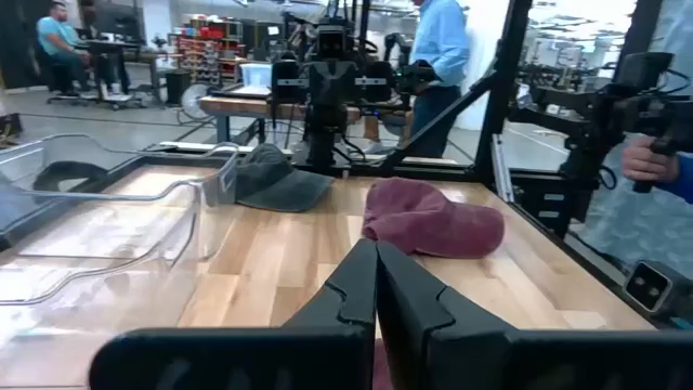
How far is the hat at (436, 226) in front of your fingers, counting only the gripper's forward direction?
326 millimetres
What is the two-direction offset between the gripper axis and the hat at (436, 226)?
104 millimetres to the right, 138 millimetres down
